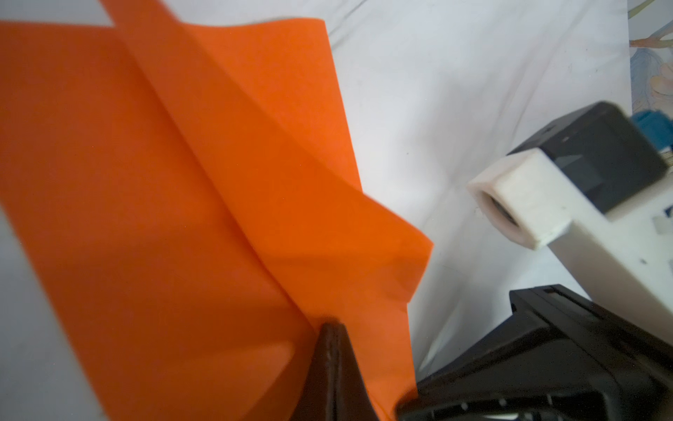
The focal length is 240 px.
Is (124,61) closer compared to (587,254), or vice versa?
(124,61)

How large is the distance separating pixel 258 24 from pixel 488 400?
162mm

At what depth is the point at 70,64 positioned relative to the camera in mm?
61

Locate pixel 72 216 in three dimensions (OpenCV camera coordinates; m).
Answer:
(-0.069, 0.003, 0.062)

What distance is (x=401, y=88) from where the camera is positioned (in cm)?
11.7

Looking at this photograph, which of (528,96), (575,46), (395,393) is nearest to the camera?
(395,393)

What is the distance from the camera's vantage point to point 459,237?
14.2cm

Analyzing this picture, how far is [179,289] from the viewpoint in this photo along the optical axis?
0.238ft

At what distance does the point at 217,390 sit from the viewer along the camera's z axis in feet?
0.252

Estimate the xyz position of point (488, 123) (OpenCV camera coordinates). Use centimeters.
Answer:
(10.4, -5.1, 15.7)

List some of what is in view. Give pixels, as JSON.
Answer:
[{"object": "creased paper", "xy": [182, 182]}]

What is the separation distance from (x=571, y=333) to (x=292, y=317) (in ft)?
0.389

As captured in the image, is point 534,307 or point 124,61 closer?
point 124,61

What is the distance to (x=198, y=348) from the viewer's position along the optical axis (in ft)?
0.244

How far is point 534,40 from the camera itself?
0.627ft

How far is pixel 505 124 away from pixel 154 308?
0.220m

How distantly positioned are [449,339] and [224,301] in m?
0.128

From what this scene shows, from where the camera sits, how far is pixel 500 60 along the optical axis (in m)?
0.165
